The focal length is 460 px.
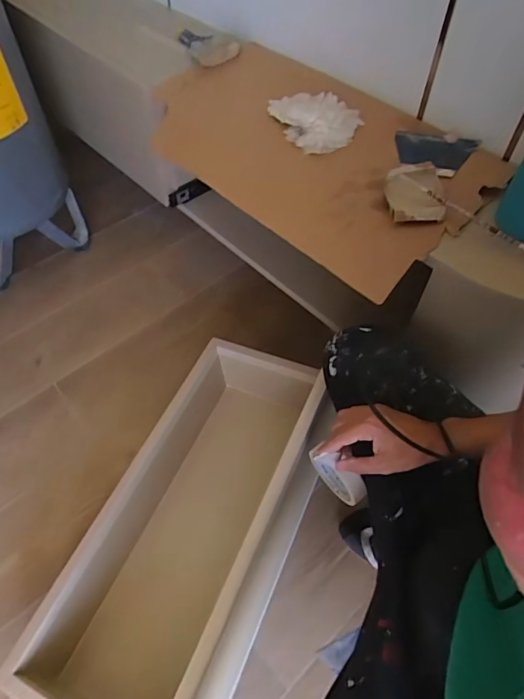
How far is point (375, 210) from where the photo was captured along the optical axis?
70.7 cm

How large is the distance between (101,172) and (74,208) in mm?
206

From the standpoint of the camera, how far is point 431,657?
459mm

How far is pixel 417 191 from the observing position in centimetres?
69.7

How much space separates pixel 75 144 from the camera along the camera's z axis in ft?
4.411

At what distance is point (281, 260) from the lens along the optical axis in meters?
0.908

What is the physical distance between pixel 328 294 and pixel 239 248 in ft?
1.045

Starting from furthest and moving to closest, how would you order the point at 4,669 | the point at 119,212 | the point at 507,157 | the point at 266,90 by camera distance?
the point at 119,212, the point at 266,90, the point at 507,157, the point at 4,669

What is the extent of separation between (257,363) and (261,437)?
15.2cm

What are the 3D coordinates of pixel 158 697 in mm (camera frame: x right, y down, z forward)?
(-177, 595, 781)

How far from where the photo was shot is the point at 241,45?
3.244 feet

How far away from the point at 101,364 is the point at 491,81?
103.7 cm

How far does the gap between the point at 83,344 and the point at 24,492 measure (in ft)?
1.209

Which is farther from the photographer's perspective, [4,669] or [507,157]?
[507,157]

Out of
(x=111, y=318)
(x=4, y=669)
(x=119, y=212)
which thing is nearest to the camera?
(x=4, y=669)

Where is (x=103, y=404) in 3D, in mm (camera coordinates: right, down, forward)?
(-383, 132, 1102)

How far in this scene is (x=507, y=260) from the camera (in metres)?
0.656

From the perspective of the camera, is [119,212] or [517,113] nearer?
[517,113]

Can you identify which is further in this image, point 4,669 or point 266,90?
point 266,90

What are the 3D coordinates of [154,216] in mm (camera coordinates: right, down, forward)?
(-343, -424, 1453)

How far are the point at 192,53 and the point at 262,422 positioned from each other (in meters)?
0.810

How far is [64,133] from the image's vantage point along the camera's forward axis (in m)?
1.316

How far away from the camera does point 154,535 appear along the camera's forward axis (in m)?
0.895
